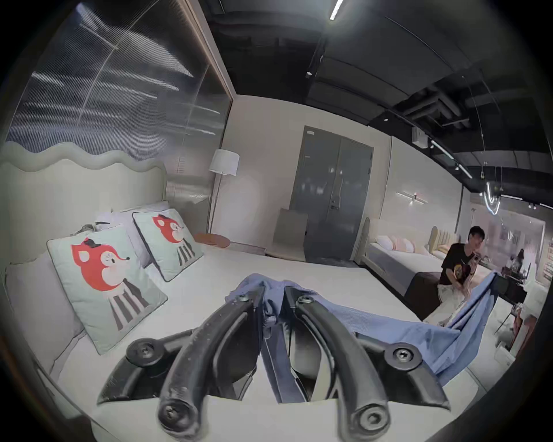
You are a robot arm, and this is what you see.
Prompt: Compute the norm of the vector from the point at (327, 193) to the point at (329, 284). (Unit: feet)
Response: 7 feet

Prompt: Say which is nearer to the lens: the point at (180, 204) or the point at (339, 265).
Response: the point at (180, 204)

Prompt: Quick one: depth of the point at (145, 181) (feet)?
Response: 3 feet

